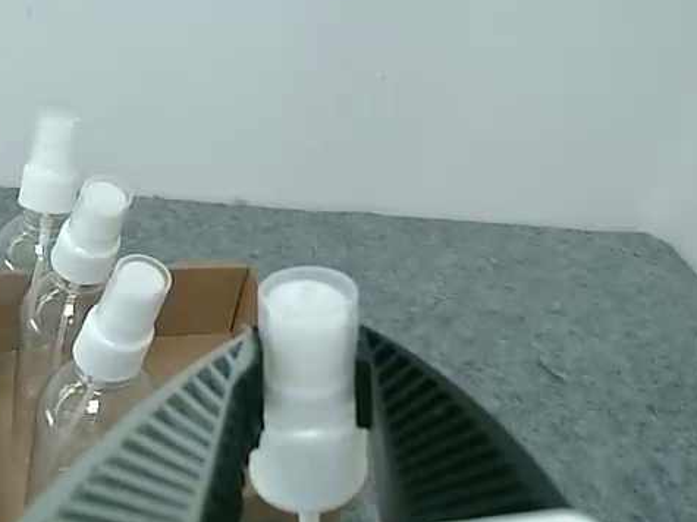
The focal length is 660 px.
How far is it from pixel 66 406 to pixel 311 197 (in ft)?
1.310

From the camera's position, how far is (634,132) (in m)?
0.716

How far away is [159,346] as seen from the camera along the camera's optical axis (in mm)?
401

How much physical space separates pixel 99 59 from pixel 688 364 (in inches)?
21.56

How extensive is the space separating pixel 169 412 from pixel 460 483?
0.045 meters

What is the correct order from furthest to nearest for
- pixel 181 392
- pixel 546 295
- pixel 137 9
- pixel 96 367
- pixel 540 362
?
pixel 546 295
pixel 540 362
pixel 137 9
pixel 96 367
pixel 181 392

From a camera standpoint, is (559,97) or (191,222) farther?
(559,97)

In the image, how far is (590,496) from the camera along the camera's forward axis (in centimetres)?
41.3

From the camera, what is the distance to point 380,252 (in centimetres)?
59.0

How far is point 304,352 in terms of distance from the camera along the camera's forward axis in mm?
126

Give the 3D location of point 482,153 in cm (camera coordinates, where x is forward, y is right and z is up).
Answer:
(65.6, 13.3, 10.8)

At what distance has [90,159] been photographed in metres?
0.508

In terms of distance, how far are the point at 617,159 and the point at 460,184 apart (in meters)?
0.198

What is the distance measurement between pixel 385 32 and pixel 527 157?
22.7 centimetres

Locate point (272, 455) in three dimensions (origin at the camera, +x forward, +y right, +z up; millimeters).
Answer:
(135, -15, -39)

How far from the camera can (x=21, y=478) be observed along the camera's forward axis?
0.306m

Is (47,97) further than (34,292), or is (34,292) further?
(47,97)

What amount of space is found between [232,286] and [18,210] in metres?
0.185

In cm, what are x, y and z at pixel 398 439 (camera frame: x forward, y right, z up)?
(10.1, 0.8, -2.7)

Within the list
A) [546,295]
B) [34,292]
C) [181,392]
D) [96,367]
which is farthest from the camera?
[546,295]

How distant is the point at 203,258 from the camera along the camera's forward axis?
0.495 meters

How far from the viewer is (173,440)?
3.80 inches

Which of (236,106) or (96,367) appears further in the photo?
(236,106)
